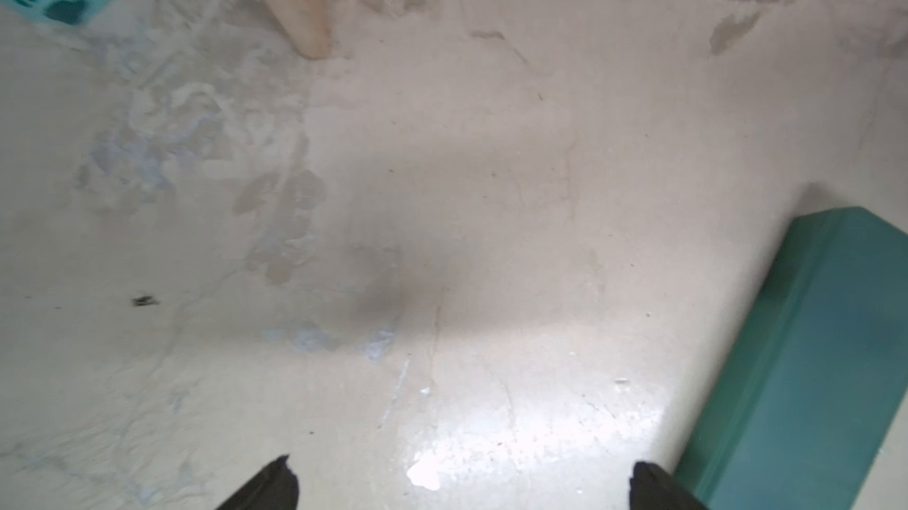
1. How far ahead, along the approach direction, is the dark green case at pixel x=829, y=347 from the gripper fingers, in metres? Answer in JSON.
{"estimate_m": 0.082}
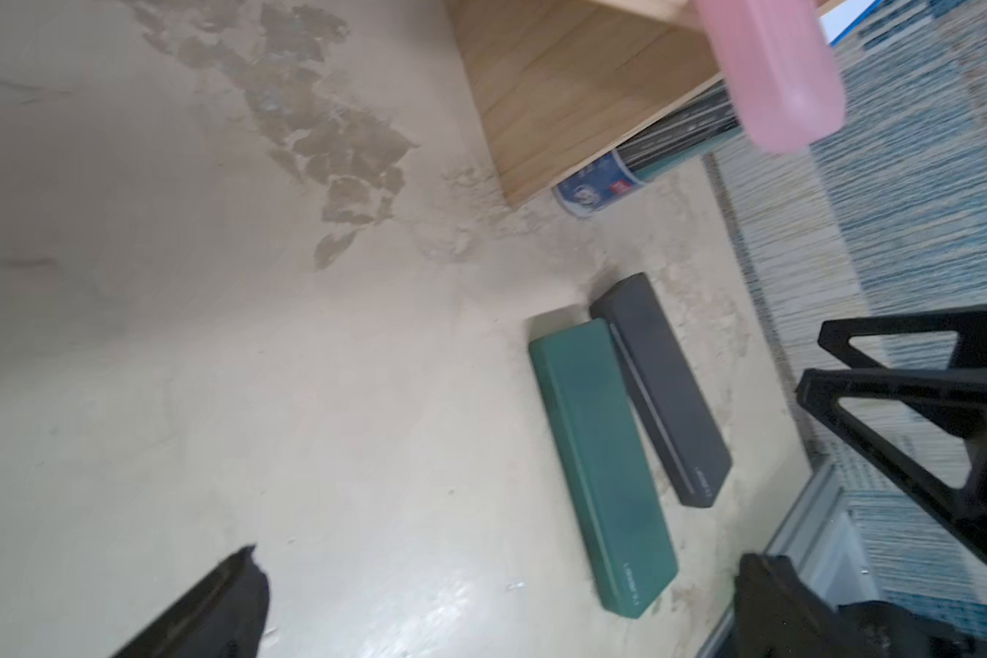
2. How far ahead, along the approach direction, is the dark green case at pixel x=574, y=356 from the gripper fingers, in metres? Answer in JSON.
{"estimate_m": 0.255}
